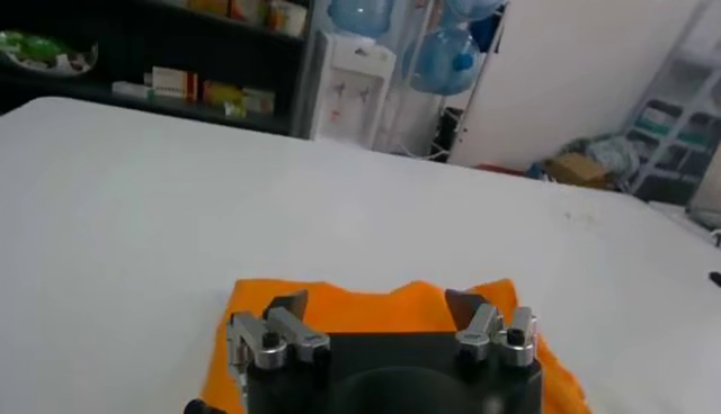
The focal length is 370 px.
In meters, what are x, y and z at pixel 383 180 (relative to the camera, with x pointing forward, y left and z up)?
(0.592, -0.031, 0.047)

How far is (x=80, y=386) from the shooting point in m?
0.219

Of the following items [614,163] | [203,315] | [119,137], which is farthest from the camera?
[614,163]

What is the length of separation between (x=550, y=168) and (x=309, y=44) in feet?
5.377

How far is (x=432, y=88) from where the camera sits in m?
1.645

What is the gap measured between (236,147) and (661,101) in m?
2.816

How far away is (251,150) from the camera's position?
56.2 centimetres

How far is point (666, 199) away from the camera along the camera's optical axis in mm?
2552

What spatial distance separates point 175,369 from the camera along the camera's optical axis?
0.242 metres

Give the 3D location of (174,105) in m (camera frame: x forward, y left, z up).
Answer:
(1.558, 0.805, 0.446)

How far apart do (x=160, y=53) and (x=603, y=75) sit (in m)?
2.441

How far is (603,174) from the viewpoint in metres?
2.225

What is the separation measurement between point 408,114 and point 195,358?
77.51 inches

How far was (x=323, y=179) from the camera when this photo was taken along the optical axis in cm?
54.1

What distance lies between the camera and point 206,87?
169.3 centimetres

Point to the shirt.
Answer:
(372, 309)

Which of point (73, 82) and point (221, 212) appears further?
point (73, 82)

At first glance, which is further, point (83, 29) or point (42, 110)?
point (83, 29)
